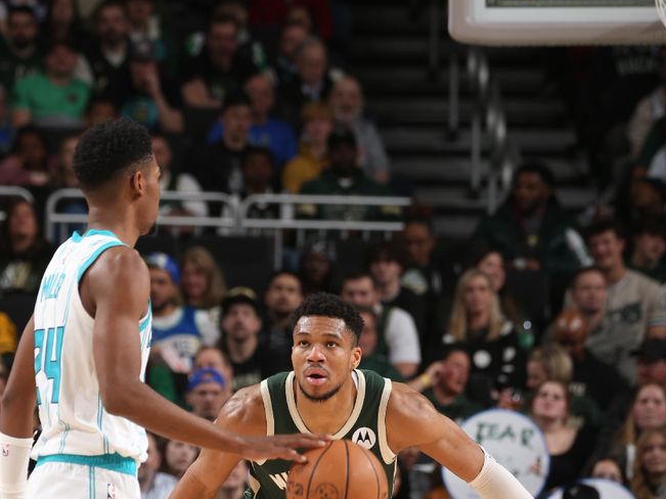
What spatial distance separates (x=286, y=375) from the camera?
11.3 metres

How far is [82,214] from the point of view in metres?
20.7

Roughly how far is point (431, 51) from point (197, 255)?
7.11 meters

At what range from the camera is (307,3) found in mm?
25148

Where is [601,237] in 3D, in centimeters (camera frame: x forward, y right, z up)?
(1989, 178, 8)

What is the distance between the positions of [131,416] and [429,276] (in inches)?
482

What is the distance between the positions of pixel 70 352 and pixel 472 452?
9.07ft

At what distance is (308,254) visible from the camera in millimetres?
19749

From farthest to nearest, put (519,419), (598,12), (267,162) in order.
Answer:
(267,162) → (519,419) → (598,12)

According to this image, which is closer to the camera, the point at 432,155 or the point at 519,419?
the point at 519,419

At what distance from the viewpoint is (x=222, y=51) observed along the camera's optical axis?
75.8ft

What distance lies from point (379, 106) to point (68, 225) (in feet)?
20.5

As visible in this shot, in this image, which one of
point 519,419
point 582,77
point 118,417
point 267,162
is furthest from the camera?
point 582,77

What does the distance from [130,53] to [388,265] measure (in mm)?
3661

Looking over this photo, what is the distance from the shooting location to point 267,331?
62.8 ft

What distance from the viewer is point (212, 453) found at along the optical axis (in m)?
10.7

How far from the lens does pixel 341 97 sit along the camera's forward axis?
2280cm

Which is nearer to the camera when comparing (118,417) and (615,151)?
(118,417)

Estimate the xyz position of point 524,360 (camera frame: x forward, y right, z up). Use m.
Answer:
(18.73, 1.20, -0.69)

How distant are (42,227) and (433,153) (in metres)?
6.27

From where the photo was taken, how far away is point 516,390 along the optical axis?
60.6 feet

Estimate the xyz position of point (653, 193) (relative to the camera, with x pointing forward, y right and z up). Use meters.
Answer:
(21.13, 2.26, 0.39)
